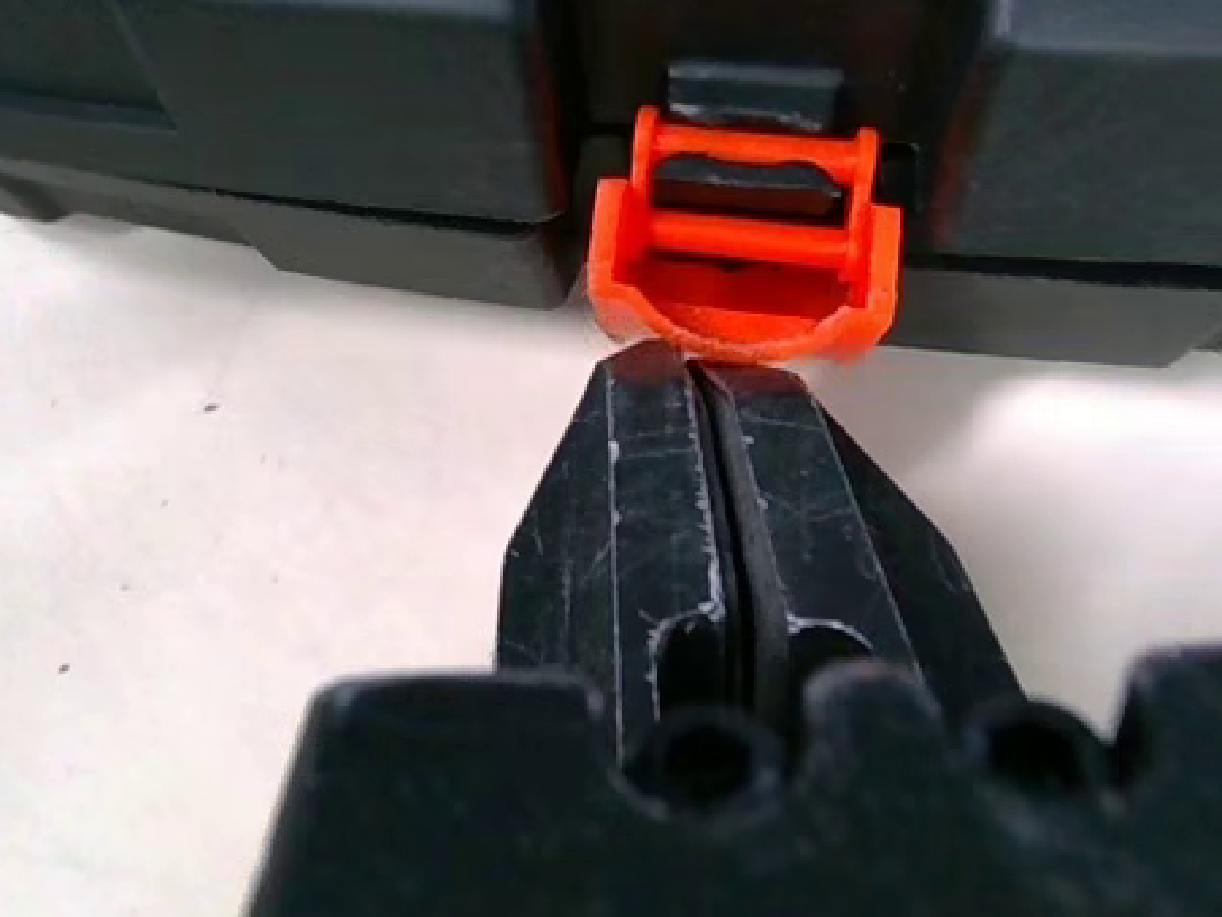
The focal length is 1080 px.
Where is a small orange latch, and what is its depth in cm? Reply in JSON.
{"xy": [736, 239], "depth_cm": 10.3}
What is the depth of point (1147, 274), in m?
0.106
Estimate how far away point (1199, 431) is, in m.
0.125
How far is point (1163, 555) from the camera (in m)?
0.118
